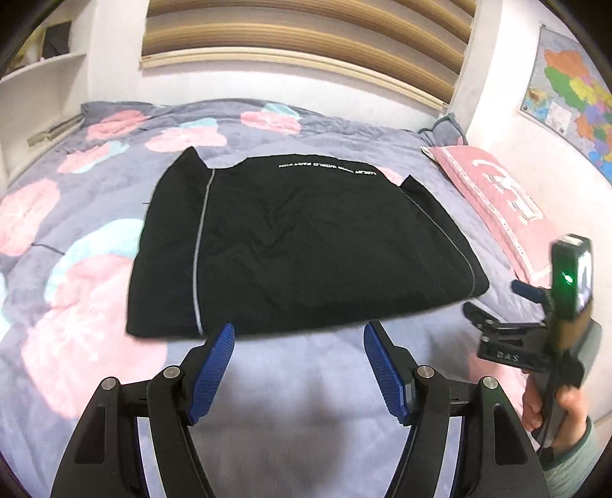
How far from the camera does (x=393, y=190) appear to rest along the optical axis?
36.4 cm

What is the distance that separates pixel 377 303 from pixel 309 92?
35.66 inches

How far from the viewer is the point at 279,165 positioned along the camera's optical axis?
13.16 inches

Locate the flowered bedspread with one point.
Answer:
(77, 291)

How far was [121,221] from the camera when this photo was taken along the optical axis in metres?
0.292

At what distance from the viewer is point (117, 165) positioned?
40.3 centimetres

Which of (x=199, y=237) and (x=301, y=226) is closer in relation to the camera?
(x=199, y=237)

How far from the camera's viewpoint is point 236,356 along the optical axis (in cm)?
20.1

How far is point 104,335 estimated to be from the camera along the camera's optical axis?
174 mm

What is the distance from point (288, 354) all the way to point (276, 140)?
1.969ft

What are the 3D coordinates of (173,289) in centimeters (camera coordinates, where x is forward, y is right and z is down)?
(19.0, -11.4, 2.6)

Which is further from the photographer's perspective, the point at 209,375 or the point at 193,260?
the point at 193,260

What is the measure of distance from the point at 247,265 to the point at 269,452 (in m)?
0.168

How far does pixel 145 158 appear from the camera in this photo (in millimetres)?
436

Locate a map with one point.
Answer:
(574, 96)

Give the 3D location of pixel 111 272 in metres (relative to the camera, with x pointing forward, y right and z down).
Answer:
(0.230, -0.241, 0.015)

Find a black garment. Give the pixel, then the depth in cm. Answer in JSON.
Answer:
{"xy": [298, 249], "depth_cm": 23.7}

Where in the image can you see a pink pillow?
[501, 207]

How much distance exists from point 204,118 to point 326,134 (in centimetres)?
42.6

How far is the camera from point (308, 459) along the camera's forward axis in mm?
145

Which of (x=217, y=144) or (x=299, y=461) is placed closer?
(x=299, y=461)
